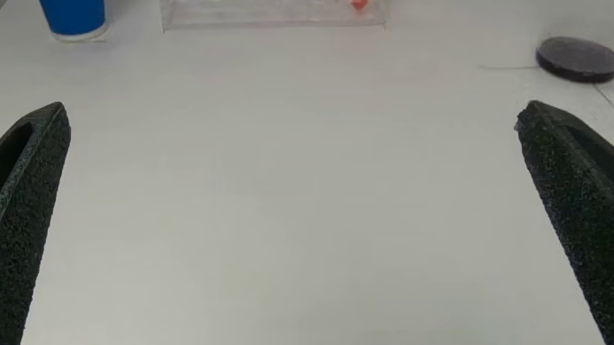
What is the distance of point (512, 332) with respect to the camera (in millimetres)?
333

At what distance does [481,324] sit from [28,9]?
592 mm

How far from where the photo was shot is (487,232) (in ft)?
1.28

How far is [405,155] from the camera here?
449 millimetres

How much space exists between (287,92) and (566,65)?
0.828 ft

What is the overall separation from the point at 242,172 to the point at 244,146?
3.2 cm

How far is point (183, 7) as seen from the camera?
0.59m

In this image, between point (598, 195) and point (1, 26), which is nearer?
point (598, 195)

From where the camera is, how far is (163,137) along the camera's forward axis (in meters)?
0.45

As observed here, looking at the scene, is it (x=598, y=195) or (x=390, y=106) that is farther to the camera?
(x=390, y=106)

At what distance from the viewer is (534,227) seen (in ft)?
1.30

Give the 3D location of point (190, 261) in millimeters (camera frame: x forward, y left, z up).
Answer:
(359, 74, -56)

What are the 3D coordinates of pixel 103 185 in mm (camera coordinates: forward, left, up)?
(409, 150, -9)

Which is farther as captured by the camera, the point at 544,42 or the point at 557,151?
the point at 544,42

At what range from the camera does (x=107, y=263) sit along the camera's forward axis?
35.5 centimetres

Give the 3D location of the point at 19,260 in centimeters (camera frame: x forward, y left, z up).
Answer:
(9.0, 4.7, -1.4)

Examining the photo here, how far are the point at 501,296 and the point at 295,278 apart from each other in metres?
0.12

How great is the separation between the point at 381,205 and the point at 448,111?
0.14 metres

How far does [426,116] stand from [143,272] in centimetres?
26.7

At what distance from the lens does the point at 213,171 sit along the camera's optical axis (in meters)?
0.43

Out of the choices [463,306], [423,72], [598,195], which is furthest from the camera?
[423,72]

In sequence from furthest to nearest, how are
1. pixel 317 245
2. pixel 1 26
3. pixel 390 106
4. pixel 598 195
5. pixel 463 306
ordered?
pixel 1 26 > pixel 390 106 > pixel 317 245 > pixel 463 306 > pixel 598 195

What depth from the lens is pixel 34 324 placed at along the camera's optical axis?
1.044 feet
